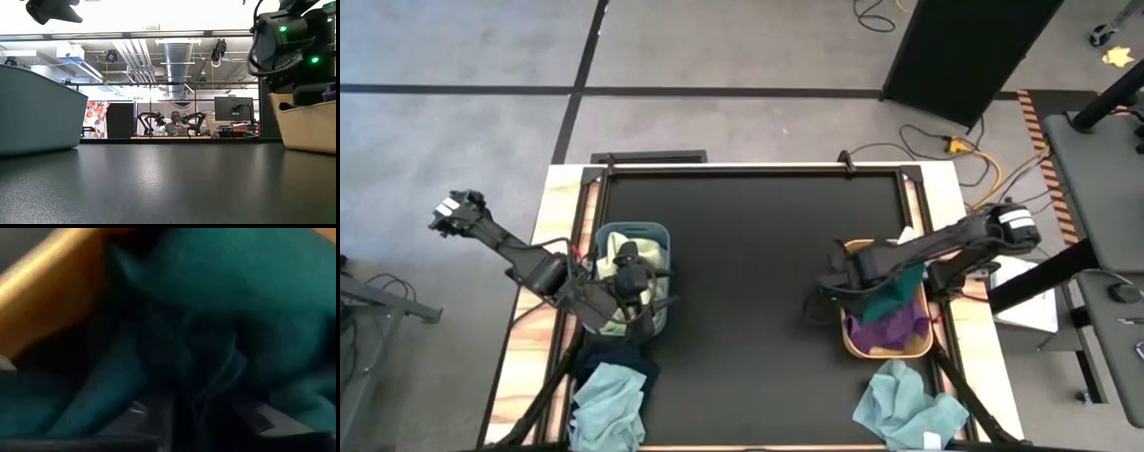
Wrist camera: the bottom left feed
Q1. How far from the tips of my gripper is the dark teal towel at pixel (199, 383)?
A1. About 23 millimeters from the dark teal towel at pixel (199, 383).

